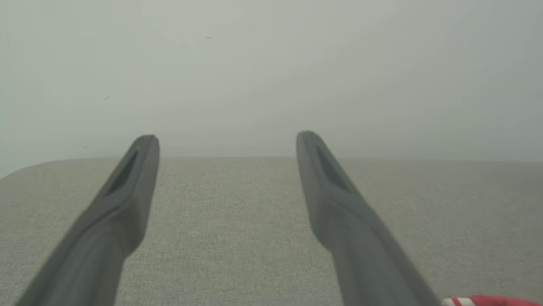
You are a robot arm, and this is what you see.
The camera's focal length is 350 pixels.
> Is the point at (47, 275) nearer to the camera than the point at (85, 13), or the other way round?
a: the point at (85, 13) b: the point at (47, 275)
b
> Is the point at (99, 292) nearer to the camera than the point at (39, 159), or the other way round?
a: the point at (99, 292) b: the point at (39, 159)
a
> Is the point at (273, 267) nearer to the camera than the point at (425, 109), or the other way round?
a: the point at (273, 267) b: the point at (425, 109)
a
> Depth estimate for the point at (200, 107), please.
a: 68.2 cm b: 46.9 cm
a
